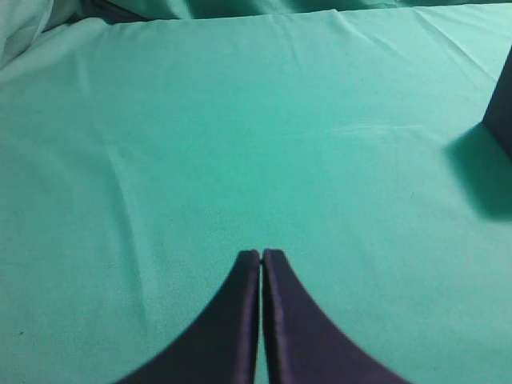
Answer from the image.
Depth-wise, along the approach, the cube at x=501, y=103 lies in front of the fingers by 25.6 cm.
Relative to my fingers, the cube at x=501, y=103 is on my right.
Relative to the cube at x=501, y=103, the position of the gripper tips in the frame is lower.
